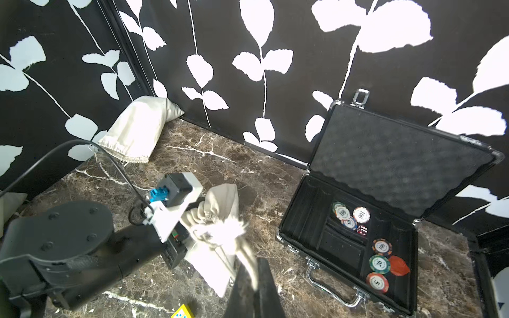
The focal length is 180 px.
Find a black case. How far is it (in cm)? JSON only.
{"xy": [393, 167], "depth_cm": 41.5}
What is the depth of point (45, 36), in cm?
47.1
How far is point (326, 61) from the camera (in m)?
0.389
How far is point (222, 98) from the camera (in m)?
0.602
